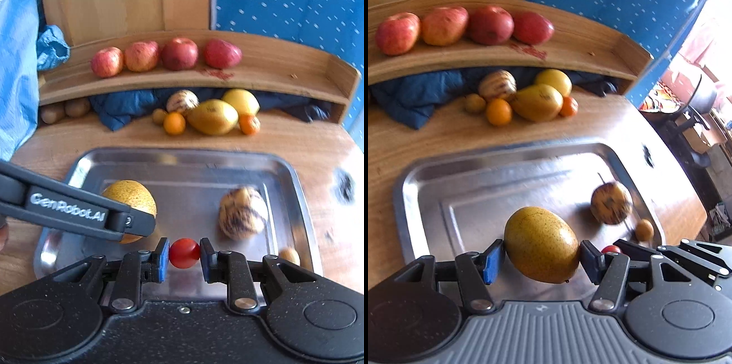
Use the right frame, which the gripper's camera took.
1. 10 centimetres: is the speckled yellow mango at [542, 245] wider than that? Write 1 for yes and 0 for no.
0
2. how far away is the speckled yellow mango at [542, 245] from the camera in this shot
~0.127 metres
